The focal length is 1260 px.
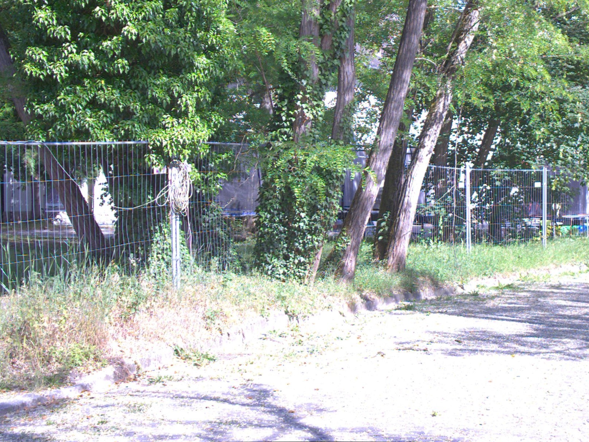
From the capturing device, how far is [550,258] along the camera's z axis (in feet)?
80.5

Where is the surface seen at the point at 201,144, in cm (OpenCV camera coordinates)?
(-103, -84, 1395)

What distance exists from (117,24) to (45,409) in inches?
190

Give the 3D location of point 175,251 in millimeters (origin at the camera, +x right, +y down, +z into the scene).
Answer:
(-1430, 365, 15196)

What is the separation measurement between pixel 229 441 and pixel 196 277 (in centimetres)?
590

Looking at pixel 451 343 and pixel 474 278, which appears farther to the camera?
pixel 474 278

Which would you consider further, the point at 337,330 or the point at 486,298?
the point at 486,298

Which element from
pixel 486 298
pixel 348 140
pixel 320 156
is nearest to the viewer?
pixel 320 156

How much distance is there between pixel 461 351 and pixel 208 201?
496 cm

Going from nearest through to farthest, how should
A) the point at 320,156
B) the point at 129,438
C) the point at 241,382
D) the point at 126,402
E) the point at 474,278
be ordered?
the point at 129,438, the point at 126,402, the point at 241,382, the point at 320,156, the point at 474,278

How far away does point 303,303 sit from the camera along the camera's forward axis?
1493 cm

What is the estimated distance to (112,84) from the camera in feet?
43.9

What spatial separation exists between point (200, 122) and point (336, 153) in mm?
1696

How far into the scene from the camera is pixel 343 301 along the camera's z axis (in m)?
16.2

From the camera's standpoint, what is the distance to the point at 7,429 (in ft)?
28.6

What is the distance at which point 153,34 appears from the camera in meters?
13.0

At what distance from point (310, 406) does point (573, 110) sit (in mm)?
19709

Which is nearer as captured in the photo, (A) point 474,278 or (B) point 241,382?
(B) point 241,382

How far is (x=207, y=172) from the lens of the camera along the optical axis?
16.1 m

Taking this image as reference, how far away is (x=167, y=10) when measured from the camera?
13180 millimetres

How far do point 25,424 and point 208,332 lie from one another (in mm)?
3910

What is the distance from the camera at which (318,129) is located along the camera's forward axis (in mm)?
15369

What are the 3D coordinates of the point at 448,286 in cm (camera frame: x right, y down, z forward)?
(239, 100, 1961)
